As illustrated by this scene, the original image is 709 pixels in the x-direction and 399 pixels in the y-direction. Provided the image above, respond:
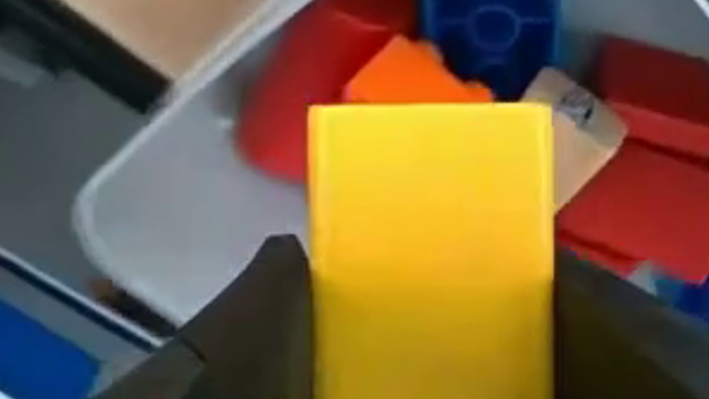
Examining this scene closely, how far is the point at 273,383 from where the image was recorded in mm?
74

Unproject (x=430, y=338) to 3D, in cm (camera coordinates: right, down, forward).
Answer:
(0.9, 1.6, 9.3)

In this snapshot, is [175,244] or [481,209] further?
[175,244]

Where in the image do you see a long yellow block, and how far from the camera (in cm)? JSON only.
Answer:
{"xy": [430, 268], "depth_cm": 9.2}

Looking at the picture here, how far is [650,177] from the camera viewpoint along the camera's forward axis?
7.74 inches

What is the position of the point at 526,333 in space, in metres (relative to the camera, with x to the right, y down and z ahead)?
(0.020, 0.015, 0.092)

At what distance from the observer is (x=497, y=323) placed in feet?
0.302

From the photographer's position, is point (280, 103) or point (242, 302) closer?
point (242, 302)

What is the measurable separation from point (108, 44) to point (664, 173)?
17.3 centimetres

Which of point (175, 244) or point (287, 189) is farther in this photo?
point (287, 189)

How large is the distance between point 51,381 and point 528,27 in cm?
194.5

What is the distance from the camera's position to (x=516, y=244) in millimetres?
92

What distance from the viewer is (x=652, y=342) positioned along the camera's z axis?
2.97 inches

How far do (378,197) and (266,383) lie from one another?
0.095 feet

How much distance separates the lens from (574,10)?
203 millimetres

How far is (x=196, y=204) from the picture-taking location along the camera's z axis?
0.200 m

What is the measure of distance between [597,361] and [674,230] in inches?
5.23

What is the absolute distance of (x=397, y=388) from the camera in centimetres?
9.3
